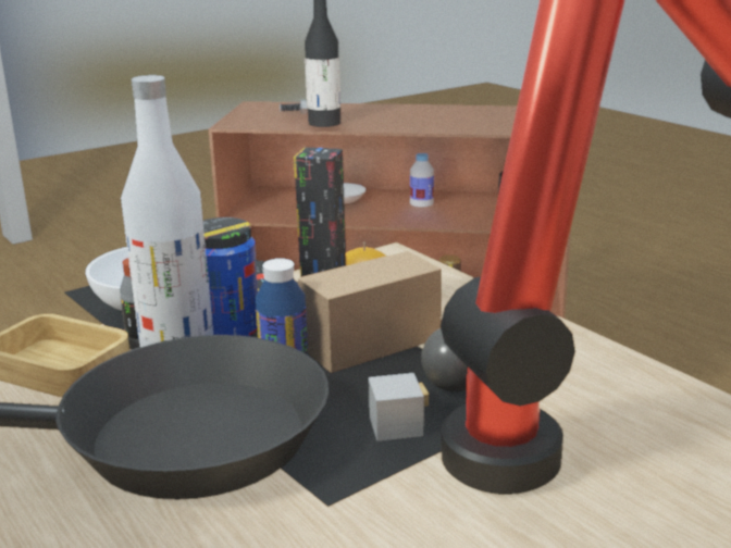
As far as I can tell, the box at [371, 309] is 38.1 in from the camera.
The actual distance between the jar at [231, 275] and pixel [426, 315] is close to 8.5 in.
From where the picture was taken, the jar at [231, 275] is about 39.5 in away.
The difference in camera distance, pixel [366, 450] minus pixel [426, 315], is -7.0 in.
